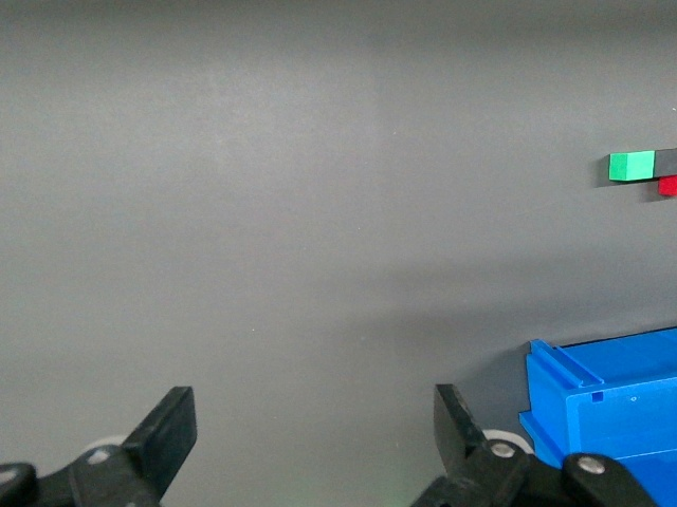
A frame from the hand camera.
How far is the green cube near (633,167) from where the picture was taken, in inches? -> 20.8 in
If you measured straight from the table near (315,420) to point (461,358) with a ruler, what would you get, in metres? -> 0.241 m
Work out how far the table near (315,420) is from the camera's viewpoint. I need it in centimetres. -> 62.6 cm
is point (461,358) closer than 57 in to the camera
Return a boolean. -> true
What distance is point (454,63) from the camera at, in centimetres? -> 52.6 cm
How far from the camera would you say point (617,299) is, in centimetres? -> 59.2 cm
